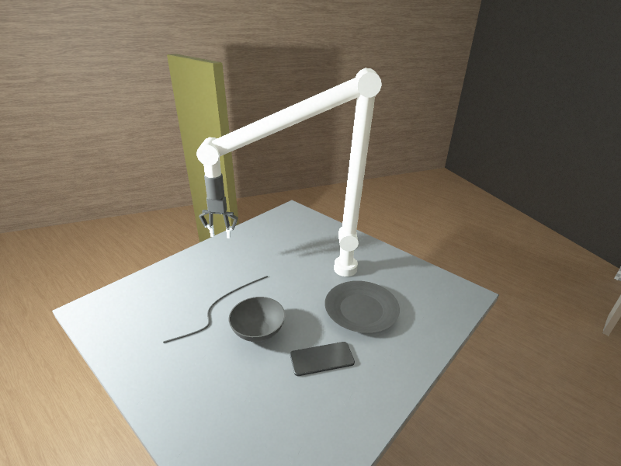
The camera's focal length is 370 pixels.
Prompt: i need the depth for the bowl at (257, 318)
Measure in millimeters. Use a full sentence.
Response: Measured from the camera, the bowl at (257, 318) is 1053 millimeters away.

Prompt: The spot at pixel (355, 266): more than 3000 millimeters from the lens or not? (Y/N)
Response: N

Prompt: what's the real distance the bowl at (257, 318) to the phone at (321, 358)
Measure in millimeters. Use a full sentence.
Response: Going straight from the bowl at (257, 318) to the phone at (321, 358) covers 226 millimeters.

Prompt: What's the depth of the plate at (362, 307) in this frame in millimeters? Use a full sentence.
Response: Relative to the camera, the plate at (362, 307) sits at a depth of 1101 millimeters.

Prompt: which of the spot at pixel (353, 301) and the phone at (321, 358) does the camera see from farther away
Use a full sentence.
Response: Of the spot at pixel (353, 301) and the phone at (321, 358), the camera is farther from the spot at pixel (353, 301).

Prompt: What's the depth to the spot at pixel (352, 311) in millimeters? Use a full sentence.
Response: The spot at pixel (352, 311) sits 1087 millimeters from the camera.

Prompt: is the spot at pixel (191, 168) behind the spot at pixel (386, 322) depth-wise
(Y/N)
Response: Y

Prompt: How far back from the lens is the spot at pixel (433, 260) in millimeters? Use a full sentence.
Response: Measured from the camera, the spot at pixel (433, 260) is 2673 millimeters away.

